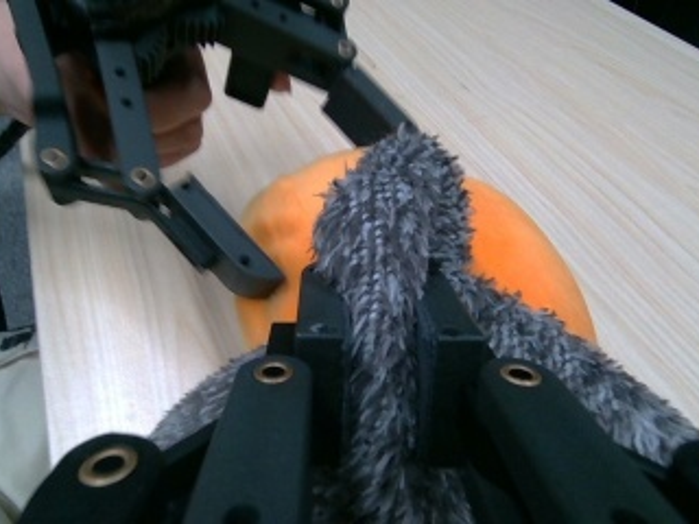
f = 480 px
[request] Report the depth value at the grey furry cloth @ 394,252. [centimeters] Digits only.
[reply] 8.8
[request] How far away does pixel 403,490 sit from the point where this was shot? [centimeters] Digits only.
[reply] 7.3
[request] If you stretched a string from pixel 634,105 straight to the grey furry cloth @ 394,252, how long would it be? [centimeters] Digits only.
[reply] 41.0
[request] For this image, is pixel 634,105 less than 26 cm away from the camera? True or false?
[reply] false
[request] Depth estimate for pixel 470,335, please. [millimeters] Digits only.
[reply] 72
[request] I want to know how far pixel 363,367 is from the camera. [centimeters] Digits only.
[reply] 7.9
